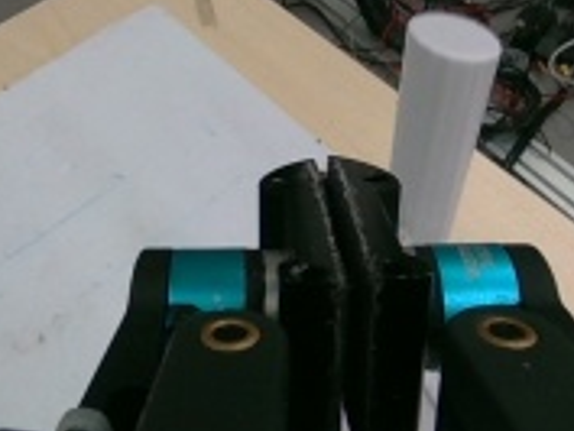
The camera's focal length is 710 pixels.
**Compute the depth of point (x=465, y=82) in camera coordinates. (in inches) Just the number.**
5.8

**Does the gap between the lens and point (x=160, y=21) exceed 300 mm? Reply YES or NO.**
YES

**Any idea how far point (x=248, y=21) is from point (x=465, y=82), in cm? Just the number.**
40.9

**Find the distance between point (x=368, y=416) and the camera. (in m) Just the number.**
0.086

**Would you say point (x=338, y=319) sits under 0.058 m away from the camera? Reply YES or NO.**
NO

